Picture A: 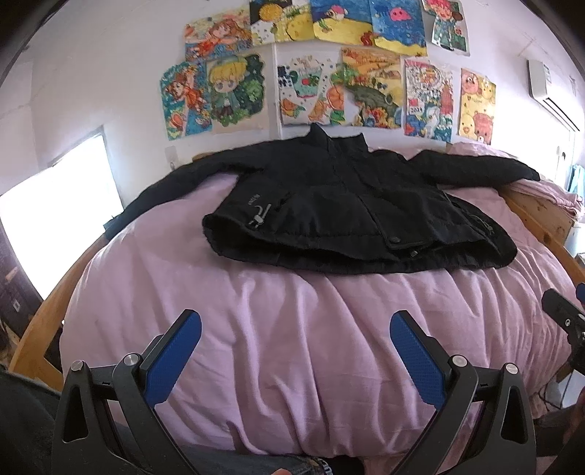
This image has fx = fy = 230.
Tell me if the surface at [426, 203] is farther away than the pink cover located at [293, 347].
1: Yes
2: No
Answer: 1
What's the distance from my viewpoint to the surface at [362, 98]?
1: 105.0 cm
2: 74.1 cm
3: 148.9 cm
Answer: 2
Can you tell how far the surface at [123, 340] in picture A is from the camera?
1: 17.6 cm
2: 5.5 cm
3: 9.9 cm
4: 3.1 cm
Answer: 1
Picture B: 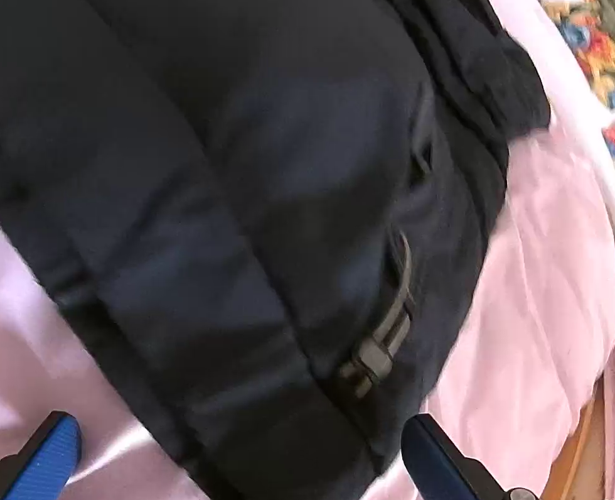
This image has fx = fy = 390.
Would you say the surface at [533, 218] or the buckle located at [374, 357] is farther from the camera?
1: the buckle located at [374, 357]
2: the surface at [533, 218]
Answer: 2
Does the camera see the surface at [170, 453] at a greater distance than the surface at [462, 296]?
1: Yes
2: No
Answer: 2
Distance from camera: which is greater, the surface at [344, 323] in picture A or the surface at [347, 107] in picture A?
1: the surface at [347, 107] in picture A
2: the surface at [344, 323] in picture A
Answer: 1
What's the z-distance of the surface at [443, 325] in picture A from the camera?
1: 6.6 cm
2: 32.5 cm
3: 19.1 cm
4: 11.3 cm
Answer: 3
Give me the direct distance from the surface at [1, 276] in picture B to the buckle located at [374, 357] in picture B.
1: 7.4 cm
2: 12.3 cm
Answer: 2
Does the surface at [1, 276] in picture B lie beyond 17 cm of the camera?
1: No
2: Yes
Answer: 1
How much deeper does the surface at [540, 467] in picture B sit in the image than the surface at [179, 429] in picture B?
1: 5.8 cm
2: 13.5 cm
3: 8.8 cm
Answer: 2
